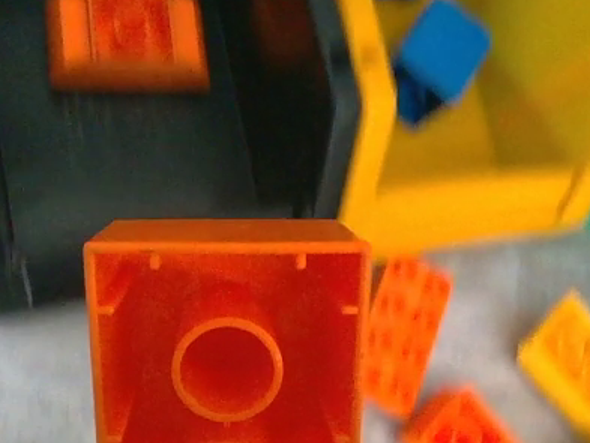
Prompt: Range to the yellow-orange bin at (521, 158)?
a: 262 mm b: 529 mm c: 2166 mm d: 1071 mm
Response: a

Prompt: Judging by the image, how wide do you think the blue lego at (442, 53) is?
a: 17 mm b: 32 mm
Response: b

Prompt: What distance separates the blue lego at (442, 53) from the camera?
a: 507 mm b: 239 mm c: 2274 mm d: 1074 mm
Response: b

Prompt: The orange-red lego at (228, 323) or the black container at (41, 165): which one is nearer the camera?
a: the black container b: the orange-red lego
Response: b

